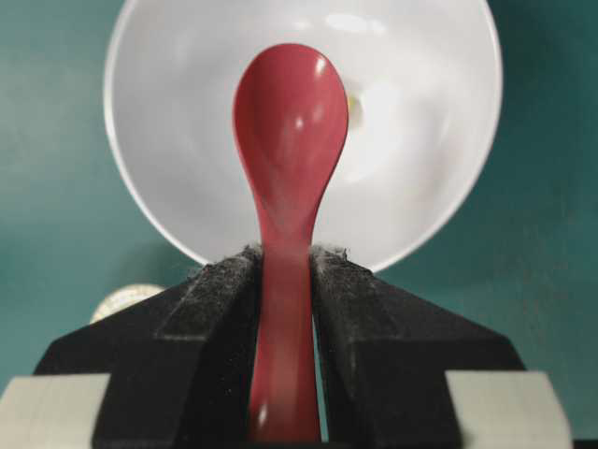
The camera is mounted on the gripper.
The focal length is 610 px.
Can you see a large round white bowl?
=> yep
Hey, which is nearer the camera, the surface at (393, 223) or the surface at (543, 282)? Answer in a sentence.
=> In the comparison between the surface at (393, 223) and the surface at (543, 282), the closer to the camera is the surface at (393, 223).
